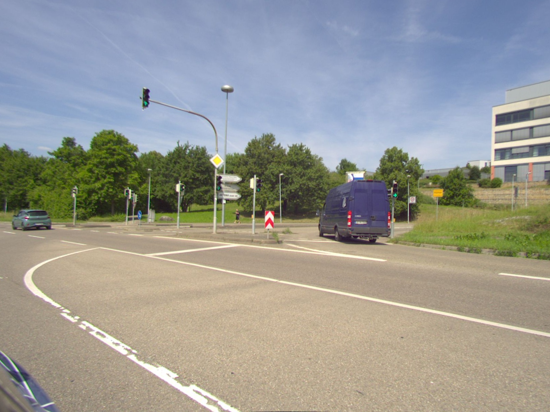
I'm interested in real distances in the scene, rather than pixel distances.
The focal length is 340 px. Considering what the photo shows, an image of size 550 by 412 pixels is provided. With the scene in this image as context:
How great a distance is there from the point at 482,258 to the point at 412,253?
209 cm

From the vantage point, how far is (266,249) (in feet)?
41.1

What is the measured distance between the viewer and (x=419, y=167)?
4932cm

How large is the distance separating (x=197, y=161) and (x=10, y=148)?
33.3m

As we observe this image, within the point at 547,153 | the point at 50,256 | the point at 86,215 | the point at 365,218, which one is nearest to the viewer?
the point at 50,256

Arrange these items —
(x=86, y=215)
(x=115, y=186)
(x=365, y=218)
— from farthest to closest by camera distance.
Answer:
(x=86, y=215) > (x=115, y=186) > (x=365, y=218)

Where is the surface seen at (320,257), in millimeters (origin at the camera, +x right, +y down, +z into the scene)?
(1390, 1525, 10348)

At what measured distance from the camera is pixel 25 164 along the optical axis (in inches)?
2294

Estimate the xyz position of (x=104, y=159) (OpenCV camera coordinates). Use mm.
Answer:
(-21639, -5764, 44828)

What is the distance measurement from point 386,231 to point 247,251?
6072mm

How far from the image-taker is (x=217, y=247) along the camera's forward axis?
1365 cm

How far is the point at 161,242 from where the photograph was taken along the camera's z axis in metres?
16.3

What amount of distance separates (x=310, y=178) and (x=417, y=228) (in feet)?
89.3

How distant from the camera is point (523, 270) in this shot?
8039 millimetres

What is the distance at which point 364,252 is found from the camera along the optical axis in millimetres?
11775

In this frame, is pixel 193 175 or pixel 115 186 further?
pixel 193 175

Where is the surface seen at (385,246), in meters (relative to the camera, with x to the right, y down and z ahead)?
(4.65, 1.66, 14.18)

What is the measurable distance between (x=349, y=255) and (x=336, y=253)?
2.32ft

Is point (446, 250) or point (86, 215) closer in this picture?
point (446, 250)

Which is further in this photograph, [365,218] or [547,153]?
[547,153]

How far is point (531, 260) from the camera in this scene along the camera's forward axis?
9541 millimetres

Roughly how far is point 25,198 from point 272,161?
133ft

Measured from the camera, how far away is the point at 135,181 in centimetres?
4813
